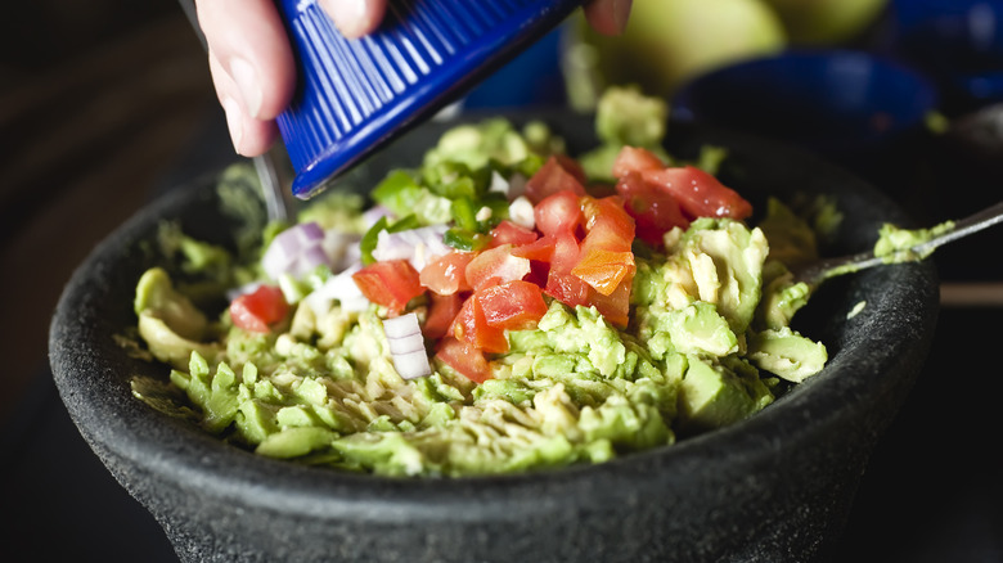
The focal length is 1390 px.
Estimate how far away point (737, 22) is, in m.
0.53
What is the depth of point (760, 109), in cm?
48.8
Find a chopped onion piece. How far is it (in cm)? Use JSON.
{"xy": [412, 246], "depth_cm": 33.7}
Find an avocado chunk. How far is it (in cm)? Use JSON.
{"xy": [718, 396], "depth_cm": 29.1}
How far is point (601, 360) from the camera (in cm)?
30.0
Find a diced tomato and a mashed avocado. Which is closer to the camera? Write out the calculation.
Diced tomato: at (700, 193), depth ~ 34.1 cm
Mashed avocado: at (536, 370), depth ~ 30.8 cm
Compare the depths: 30.8 < 34.1
Answer: mashed avocado
